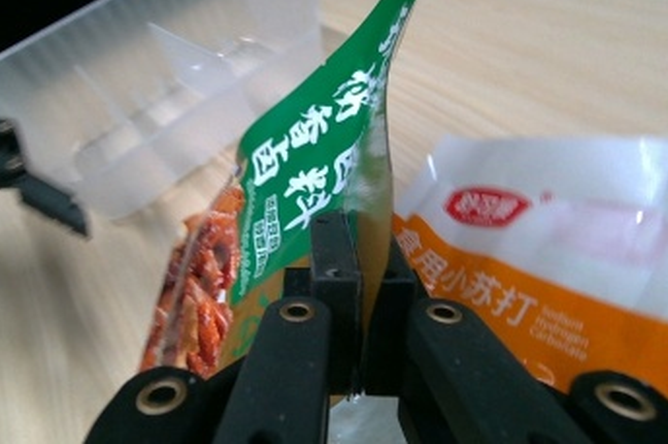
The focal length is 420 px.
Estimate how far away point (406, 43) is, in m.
0.365
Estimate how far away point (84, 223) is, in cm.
21.3
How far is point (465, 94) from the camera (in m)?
0.306
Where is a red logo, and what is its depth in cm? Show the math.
Position in the image: (486, 206)
Edges: (447, 203), (523, 211)
Apparent size = sqrt((523 - 447)^2 + (211 - 203)^2) = 76 px
Real size ≈ 3.8 cm
Distance = focal length * real size / apparent size = 420 * 3.8 / 76 = 21.0 cm
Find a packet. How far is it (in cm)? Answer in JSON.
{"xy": [556, 229], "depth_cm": 16.8}
